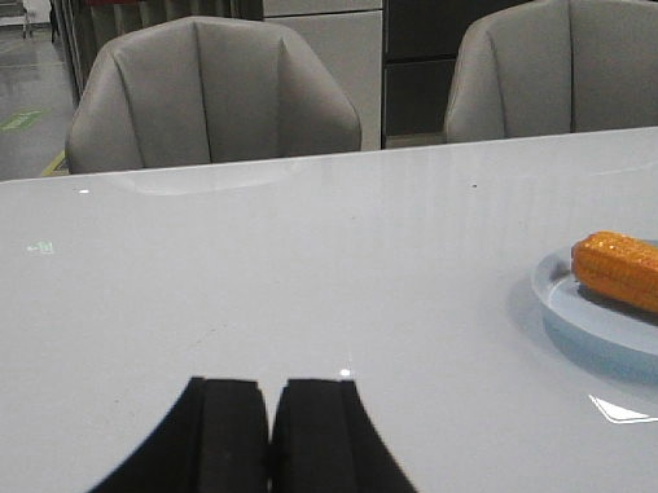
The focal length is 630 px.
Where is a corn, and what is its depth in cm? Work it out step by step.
Position in the image: (619, 265)
Endpoints: (622, 300), (643, 242)
Size in pixels = √((643 − 622)² + (300 − 242)²) = 62 px
Actual size ≈ 4.6 cm
Depth = focal length × actual size / size in pixels = 630 × 4.6 / 62 = 46.7 cm
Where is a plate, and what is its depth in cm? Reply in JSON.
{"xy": [636, 339], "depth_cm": 43.7}
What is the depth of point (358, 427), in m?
0.10
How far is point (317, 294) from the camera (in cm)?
52.9
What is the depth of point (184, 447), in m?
0.09
